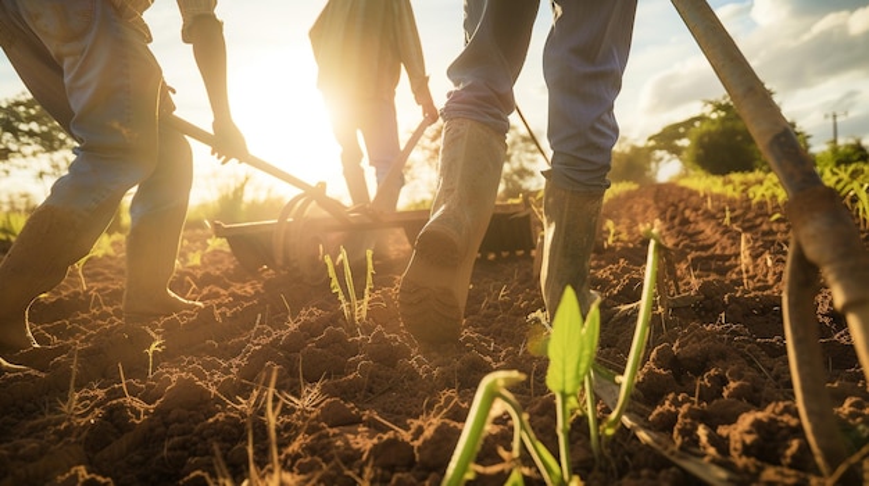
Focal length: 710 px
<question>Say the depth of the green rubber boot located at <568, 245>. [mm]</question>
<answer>1308mm from the camera.</answer>
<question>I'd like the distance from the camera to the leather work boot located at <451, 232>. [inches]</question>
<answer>Approximately 47.9in.</answer>
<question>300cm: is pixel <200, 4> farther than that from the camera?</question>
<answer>no</answer>
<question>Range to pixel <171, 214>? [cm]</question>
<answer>Roughly 189.5cm.</answer>
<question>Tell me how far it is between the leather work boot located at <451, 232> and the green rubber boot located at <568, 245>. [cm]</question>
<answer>Just about 23.6cm.</answer>
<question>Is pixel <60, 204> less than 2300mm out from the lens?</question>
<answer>yes</answer>
